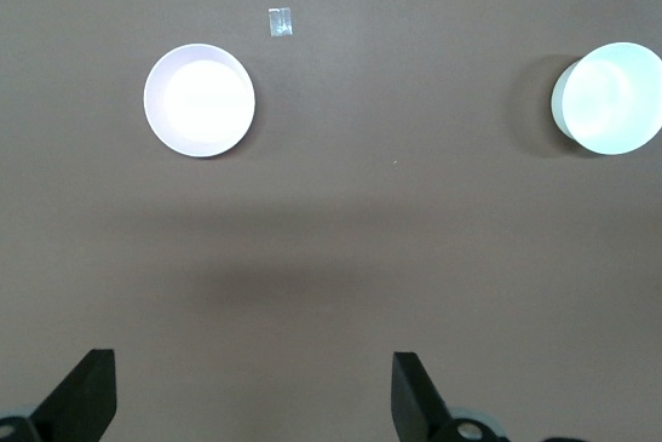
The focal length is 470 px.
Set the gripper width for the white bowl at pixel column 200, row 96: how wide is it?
12.2 cm
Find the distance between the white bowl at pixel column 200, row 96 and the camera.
53.8 cm
